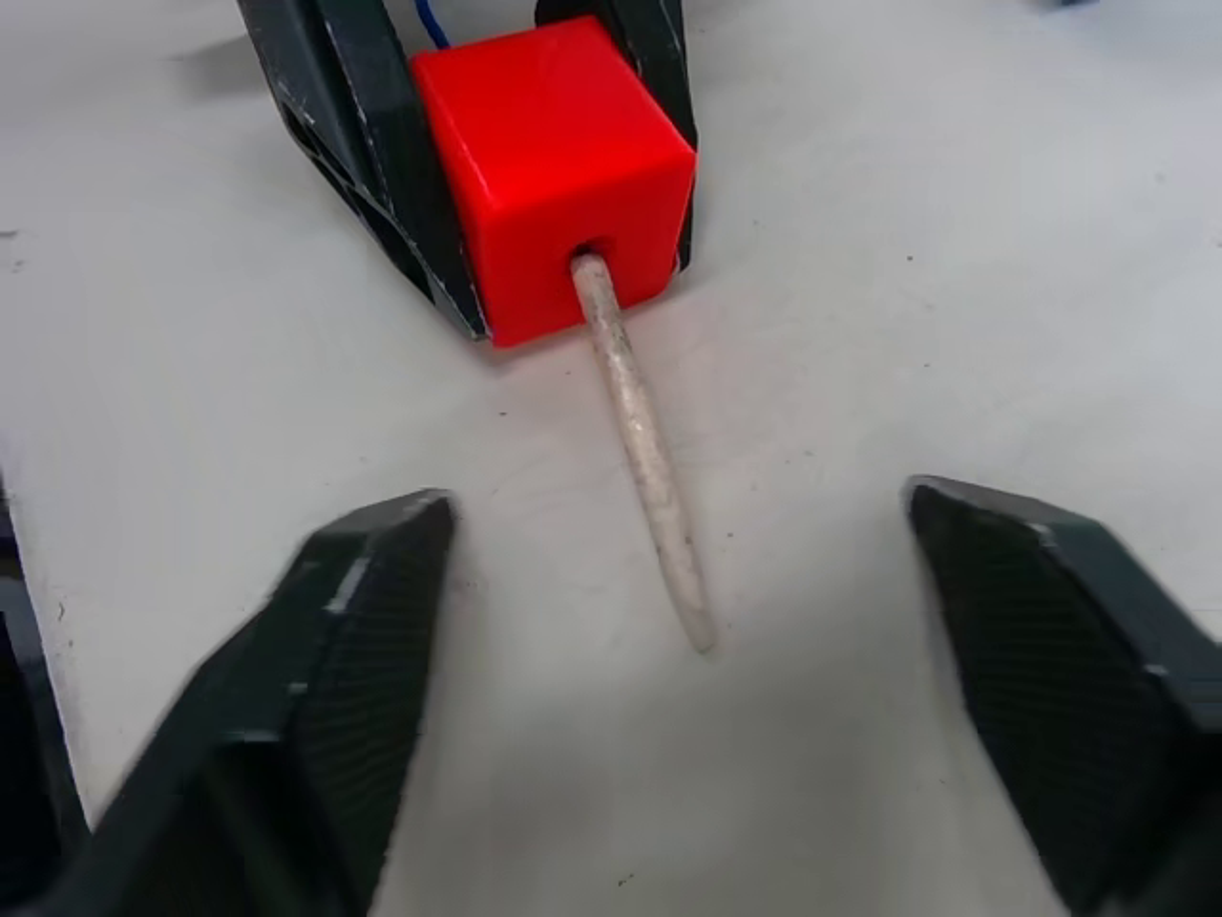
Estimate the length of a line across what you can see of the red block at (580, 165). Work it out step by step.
Actual span ~ 3.0 cm
Edge pixels: (457, 203), (680, 136)
Apparent span = sqrt((680 - 457)**2 + (203 - 136)**2) = 233 px
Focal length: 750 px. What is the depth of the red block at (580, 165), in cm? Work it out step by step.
Depth = focal length * actual span / apparent span = 750 * 3.0 / 233 = 9.7 cm
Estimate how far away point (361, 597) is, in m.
0.069
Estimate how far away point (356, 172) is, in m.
0.097
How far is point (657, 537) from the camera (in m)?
0.101
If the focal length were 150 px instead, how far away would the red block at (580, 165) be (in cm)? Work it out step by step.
Depth = focal length * actual span / apparent span = 150 * 3.0 / 233 = 1.9 cm
